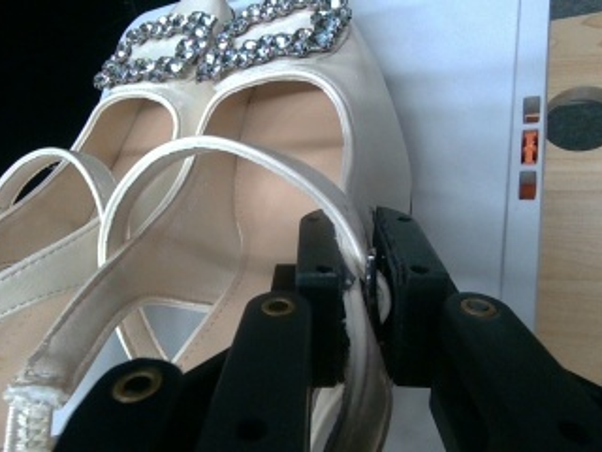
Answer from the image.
> What distance is the point at (409, 213) from the camera at?
A) 0.074 metres
B) 0.135 metres
B) 0.135 metres
> Give me the range from the camera to the round dark disc at (586, 117).
A) 0.501 metres
B) 0.279 metres
C) 0.899 metres
D) 1.612 metres
B) 0.279 metres
> Say the depth of the point at (456, 113).
A) 0.149 metres
B) 0.307 metres
A) 0.149 metres
> Seen from the camera, which is farther off, the point at (333, 371) or the point at (108, 149)?
A) the point at (108, 149)
B) the point at (333, 371)
A) the point at (108, 149)
> Camera-to-point at (322, 328) range?
A) 0.138 metres
B) 0.079 metres
C) 0.240 metres
B) 0.079 metres
> Distance of the round dark disc at (586, 117) relative to the point at (333, 371)?
A) 0.297 metres
B) 0.520 metres
C) 0.170 metres
D) 0.912 metres
A) 0.297 metres
